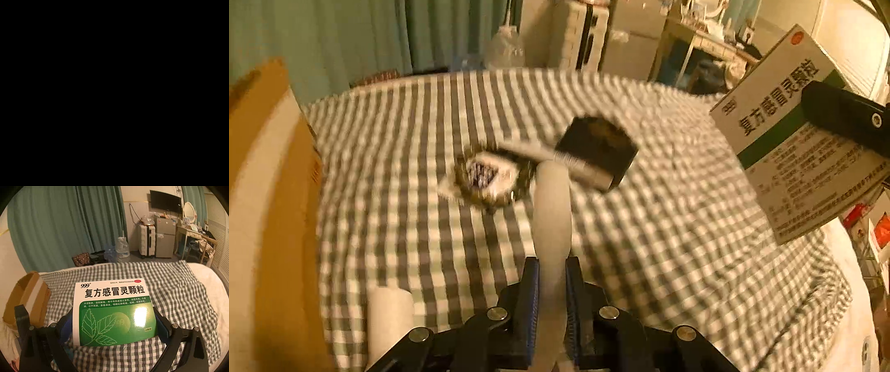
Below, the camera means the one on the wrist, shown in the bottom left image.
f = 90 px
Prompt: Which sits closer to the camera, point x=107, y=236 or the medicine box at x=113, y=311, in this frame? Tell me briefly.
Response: It looks like the medicine box at x=113, y=311 is nearer.

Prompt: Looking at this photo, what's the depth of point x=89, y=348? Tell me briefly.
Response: About 7.3 in.

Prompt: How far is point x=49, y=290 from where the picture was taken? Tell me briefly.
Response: Point x=49, y=290 sits about 14.1 in away.

